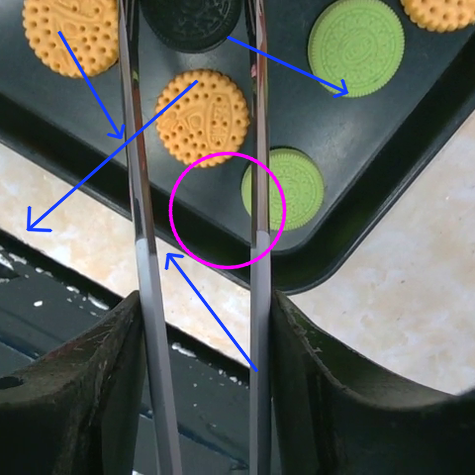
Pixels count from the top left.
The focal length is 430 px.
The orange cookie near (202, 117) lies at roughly twenty-two centimetres from the camera.
